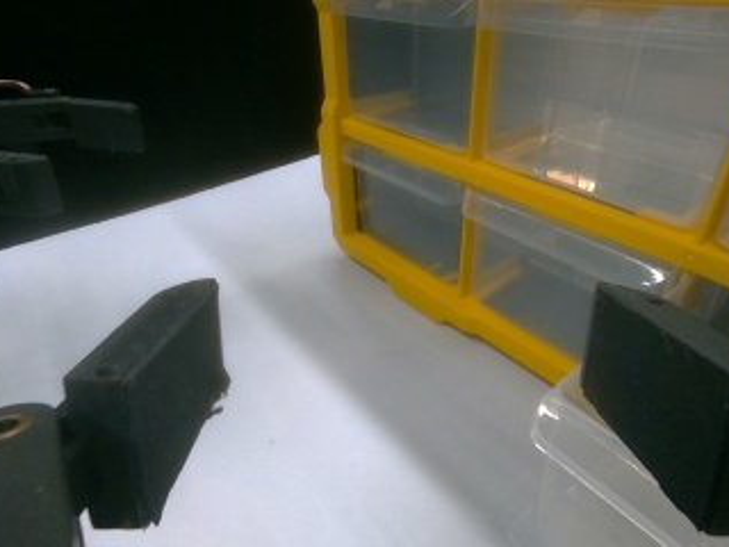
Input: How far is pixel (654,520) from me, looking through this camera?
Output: 0.130 m
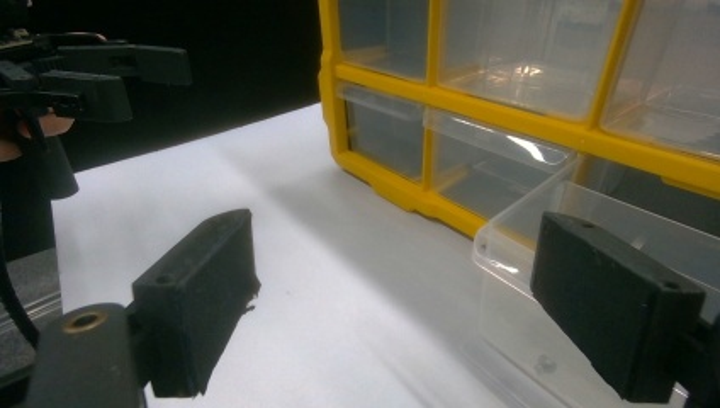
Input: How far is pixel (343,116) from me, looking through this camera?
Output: 0.394 m
